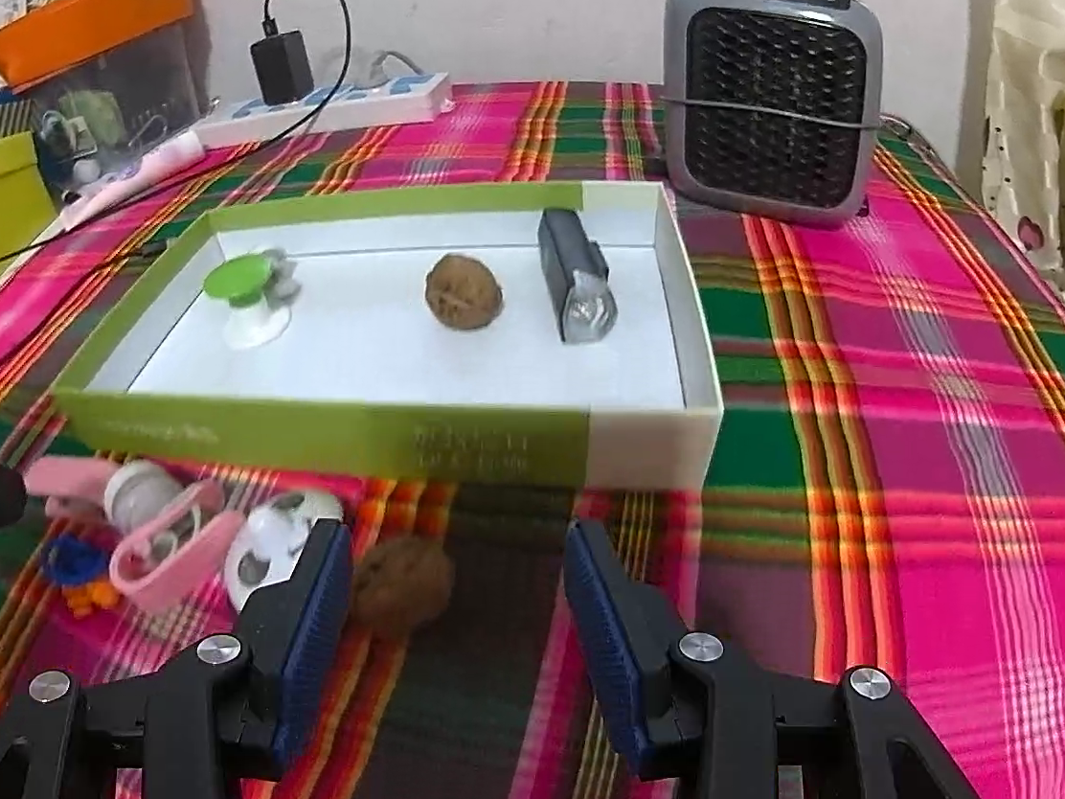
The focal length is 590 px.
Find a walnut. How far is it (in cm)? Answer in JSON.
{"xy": [464, 295], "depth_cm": 22.4}
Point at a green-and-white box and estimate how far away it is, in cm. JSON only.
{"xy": [241, 403], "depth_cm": 17.4}
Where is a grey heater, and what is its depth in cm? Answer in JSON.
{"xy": [773, 66], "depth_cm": 22.1}
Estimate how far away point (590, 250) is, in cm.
22.7
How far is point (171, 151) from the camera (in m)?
0.455
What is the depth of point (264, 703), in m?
0.070
